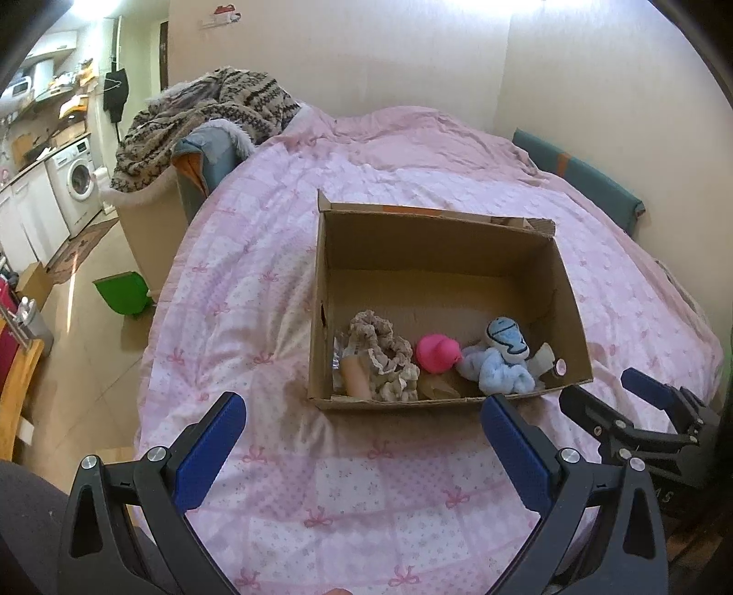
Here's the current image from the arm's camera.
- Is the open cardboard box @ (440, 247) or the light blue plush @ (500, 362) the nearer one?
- The light blue plush.
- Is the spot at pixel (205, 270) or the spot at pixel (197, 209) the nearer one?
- The spot at pixel (205, 270).
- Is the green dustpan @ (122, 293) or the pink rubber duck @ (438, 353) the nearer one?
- The pink rubber duck.
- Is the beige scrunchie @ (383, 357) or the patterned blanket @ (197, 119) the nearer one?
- The beige scrunchie.
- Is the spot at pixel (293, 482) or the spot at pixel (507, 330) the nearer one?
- The spot at pixel (293, 482).
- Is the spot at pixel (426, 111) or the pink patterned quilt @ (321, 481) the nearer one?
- The pink patterned quilt @ (321, 481).
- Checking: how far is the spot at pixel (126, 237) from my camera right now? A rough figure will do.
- About 67 centimeters.
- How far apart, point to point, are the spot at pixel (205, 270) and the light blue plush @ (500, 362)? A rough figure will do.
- About 39 centimeters.
